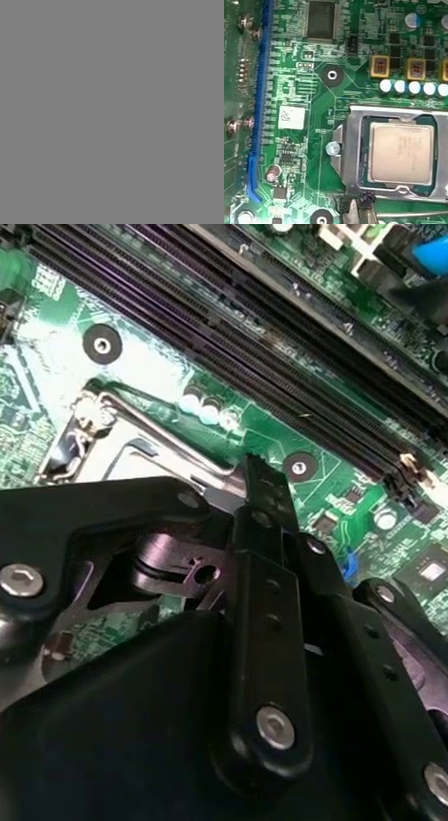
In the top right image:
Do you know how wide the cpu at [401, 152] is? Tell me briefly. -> Best guess: 3.2 centimeters.
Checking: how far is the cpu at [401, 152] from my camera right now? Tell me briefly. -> It's roughly 17.2 centimeters from the lens.
